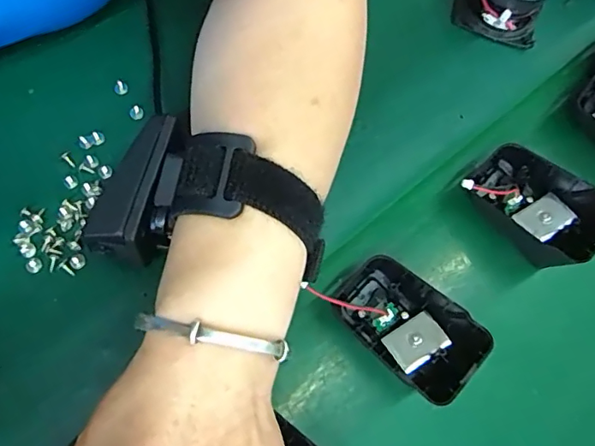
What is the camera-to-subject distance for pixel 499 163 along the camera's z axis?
293 millimetres

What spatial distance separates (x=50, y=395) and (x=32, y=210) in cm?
9.1

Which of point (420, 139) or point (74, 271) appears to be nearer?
point (74, 271)

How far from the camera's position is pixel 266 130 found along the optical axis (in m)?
0.202

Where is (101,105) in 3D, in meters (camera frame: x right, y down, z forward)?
(-0.109, -0.065, 0.277)

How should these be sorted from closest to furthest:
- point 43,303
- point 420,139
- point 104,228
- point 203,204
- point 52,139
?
point 203,204 < point 104,228 < point 43,303 < point 52,139 < point 420,139

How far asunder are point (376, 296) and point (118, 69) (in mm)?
191

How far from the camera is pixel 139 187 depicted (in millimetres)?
219

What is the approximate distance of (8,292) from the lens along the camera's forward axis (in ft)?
0.787

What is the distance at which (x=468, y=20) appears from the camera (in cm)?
31.6

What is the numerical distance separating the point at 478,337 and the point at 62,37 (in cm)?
27.4

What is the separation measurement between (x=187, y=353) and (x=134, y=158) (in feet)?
0.332

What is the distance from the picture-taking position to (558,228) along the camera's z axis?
279 mm

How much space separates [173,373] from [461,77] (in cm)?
24.0

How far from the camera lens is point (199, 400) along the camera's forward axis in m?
0.176

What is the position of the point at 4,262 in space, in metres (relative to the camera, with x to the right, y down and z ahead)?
(-0.145, 0.019, 0.243)

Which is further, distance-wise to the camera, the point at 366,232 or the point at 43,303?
the point at 366,232

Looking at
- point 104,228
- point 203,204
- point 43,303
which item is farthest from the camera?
point 43,303

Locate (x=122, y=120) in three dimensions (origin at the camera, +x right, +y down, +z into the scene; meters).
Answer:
(-0.097, -0.057, 0.275)

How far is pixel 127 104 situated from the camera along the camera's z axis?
27.9 cm

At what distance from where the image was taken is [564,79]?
335 millimetres

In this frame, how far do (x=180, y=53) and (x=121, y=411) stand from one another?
20.6 centimetres
